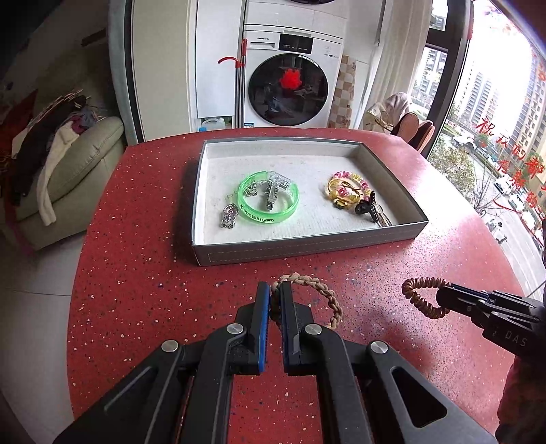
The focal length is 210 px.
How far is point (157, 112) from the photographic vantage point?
757mm

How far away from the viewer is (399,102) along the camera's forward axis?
80.3 centimetres

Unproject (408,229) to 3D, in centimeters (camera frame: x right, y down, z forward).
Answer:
(16.9, -0.5, 22.9)

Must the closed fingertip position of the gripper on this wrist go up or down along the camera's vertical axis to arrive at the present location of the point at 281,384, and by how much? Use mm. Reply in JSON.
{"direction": "down", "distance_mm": 87}

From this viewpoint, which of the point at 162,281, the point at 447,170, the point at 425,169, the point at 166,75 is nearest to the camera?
the point at 162,281

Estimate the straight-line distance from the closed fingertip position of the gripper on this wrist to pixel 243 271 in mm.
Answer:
80

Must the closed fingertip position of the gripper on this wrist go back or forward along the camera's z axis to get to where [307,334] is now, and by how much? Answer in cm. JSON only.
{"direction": "back", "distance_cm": 5.5}

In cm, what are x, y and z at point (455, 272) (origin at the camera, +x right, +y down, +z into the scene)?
(26.5, 5.7, 22.3)

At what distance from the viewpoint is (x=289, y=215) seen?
24.8cm

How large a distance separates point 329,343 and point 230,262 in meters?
0.149

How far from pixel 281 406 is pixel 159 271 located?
0.566 ft

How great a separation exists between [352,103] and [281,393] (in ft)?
5.316

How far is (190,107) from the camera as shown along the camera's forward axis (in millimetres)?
801

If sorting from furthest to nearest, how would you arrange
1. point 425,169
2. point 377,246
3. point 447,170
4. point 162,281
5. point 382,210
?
1. point 447,170
2. point 425,169
3. point 382,210
4. point 377,246
5. point 162,281

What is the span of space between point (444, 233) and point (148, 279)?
1.404 ft

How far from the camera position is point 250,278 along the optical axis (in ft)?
0.657

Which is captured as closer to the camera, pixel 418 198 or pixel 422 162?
pixel 418 198

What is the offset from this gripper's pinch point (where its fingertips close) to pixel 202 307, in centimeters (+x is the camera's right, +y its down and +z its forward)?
(-6.6, 3.3, 4.5)

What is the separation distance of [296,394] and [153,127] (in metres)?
1.120

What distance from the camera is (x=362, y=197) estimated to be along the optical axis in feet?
0.973

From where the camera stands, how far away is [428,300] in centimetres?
19.4

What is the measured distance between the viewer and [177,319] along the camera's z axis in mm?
165

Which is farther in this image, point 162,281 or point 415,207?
point 415,207

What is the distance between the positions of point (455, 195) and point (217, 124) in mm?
1272

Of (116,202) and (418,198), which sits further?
(418,198)

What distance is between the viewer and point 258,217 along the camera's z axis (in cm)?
23.4

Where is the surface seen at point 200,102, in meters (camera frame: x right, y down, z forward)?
(-0.455, -0.792, 1.039)
